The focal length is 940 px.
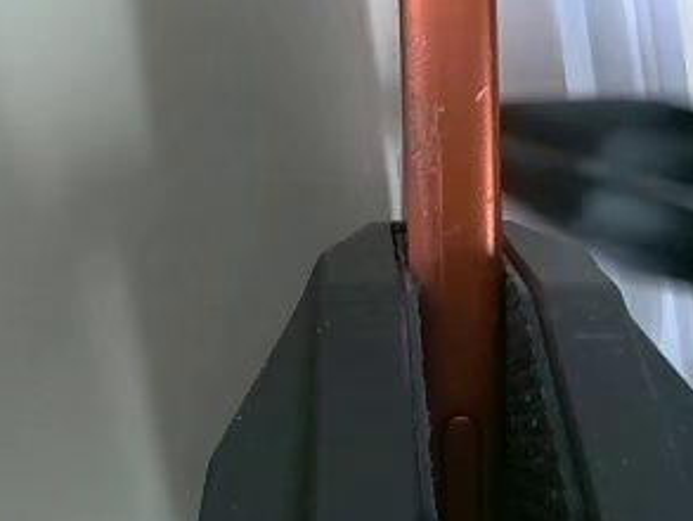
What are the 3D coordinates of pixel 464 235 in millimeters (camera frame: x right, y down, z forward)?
(10, -2, 82)

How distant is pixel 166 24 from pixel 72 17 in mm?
14

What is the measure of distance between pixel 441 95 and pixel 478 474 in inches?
1.30

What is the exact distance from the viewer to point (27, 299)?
9.3 cm

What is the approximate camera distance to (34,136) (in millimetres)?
95

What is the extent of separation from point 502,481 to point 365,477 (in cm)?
2.2

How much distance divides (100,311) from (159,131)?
0.023 metres

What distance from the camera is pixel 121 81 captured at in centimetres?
10.5

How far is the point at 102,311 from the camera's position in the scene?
3.95 inches

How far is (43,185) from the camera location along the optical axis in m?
0.095

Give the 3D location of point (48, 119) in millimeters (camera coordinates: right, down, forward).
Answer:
(-31, -15, 97)

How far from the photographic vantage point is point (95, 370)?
0.099 metres

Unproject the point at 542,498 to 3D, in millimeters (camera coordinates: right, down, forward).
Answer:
(14, 17, 68)

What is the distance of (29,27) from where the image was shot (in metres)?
0.096

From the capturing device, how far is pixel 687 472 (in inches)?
2.50

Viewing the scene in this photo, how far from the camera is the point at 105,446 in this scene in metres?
0.099
